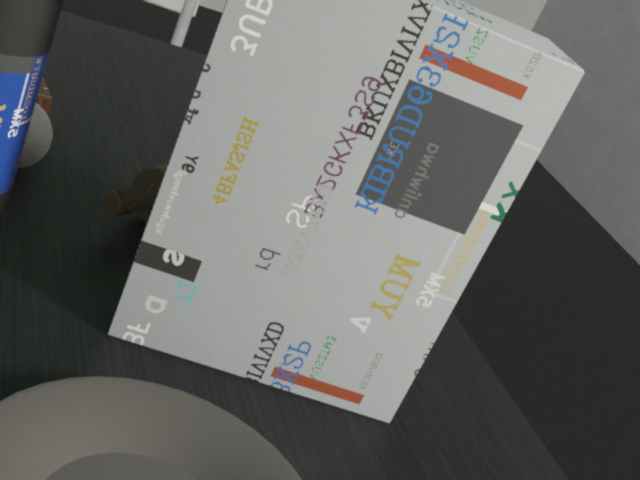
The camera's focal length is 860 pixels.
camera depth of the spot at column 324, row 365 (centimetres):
44.3
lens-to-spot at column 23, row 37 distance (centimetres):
38.4
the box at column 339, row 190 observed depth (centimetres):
40.0
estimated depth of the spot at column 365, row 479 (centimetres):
41.4
